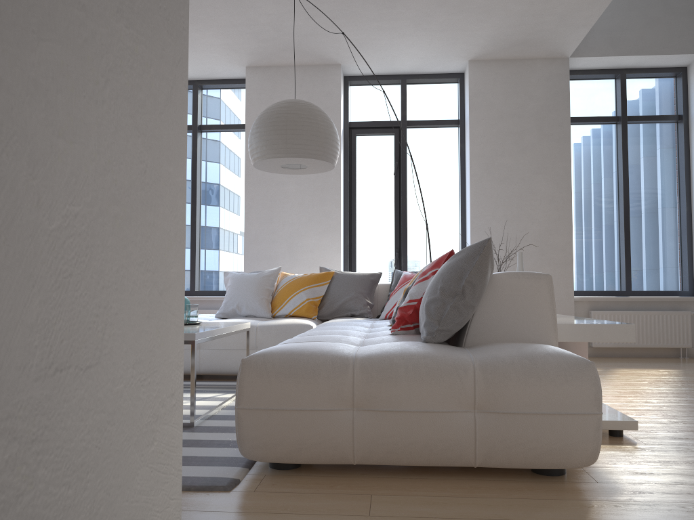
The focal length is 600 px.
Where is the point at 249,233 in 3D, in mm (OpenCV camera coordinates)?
(-1008, -269, 6186)

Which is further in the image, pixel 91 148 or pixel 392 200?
pixel 392 200

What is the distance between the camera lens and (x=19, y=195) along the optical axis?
20cm

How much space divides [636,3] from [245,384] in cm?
592

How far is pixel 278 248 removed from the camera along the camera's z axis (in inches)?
242

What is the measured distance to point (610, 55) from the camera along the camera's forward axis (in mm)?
6007

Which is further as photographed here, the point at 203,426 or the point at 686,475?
the point at 203,426

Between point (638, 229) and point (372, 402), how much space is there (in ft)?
17.4

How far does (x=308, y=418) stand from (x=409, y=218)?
15.3 ft

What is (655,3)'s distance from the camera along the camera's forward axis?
236 inches

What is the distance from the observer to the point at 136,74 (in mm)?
295

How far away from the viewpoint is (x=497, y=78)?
6078 mm

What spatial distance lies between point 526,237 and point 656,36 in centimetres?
239

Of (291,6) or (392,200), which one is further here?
(392,200)

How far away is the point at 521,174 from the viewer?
6009 millimetres

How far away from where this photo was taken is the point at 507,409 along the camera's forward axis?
201cm

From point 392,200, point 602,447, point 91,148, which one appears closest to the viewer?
point 91,148

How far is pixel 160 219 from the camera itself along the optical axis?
32 cm

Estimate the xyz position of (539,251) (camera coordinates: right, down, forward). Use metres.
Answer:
(1.91, -0.08, 5.95)

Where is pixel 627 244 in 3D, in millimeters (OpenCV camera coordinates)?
(2903, -165, 6226)

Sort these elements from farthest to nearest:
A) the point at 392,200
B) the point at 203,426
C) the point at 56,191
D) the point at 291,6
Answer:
the point at 392,200, the point at 291,6, the point at 203,426, the point at 56,191

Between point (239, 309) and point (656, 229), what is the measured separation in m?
4.43

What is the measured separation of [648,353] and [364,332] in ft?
12.7
